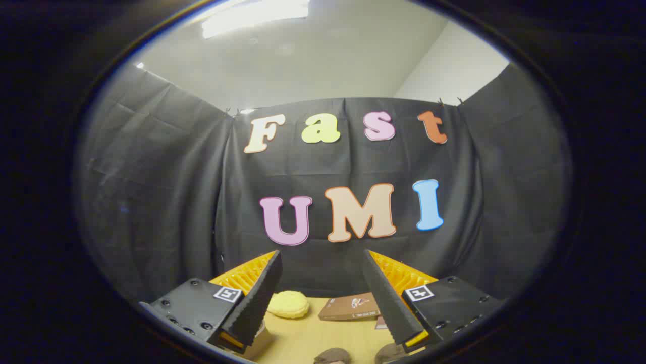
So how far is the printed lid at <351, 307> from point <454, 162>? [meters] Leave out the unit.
0.984
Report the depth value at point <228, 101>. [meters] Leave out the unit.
1.342
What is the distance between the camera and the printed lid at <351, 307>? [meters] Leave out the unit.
0.452
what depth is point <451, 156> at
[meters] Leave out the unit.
0.756
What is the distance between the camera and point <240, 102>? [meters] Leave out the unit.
1.376
